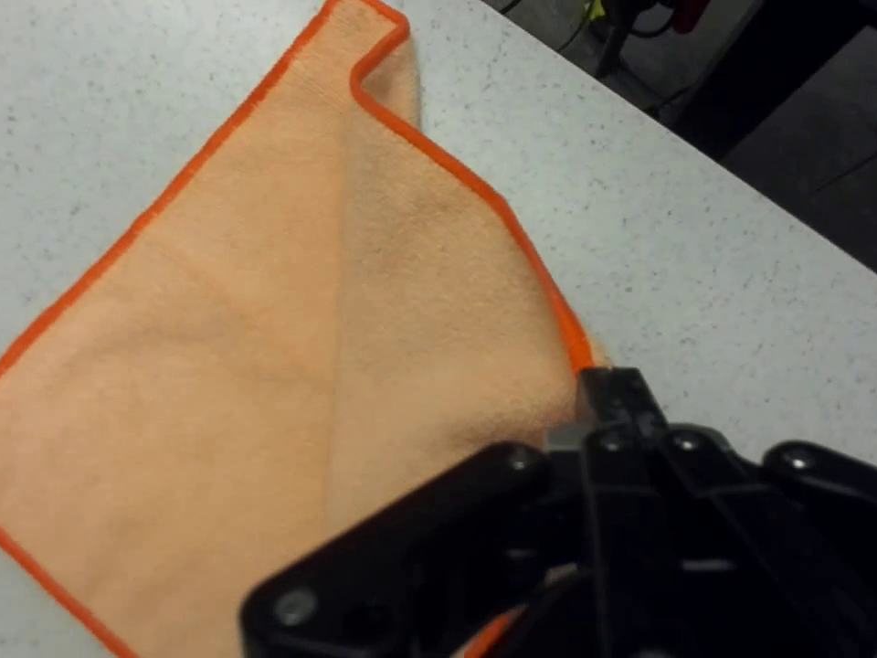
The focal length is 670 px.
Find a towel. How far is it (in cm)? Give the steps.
Position in the image: (314, 332)
Endpoints: (74, 613), (477, 177)
Apparent span = √((477 − 74)² + (613 − 177)²) = 594 px
Physical span ≈ 23.7 cm
Distance = focal length × physical span / apparent span = 670 × 23.7 / 594 = 26.7 cm
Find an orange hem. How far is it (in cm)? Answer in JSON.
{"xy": [216, 140], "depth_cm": 28.7}
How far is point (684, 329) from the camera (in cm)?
28.4
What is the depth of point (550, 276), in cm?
26.6
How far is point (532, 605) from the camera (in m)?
0.092
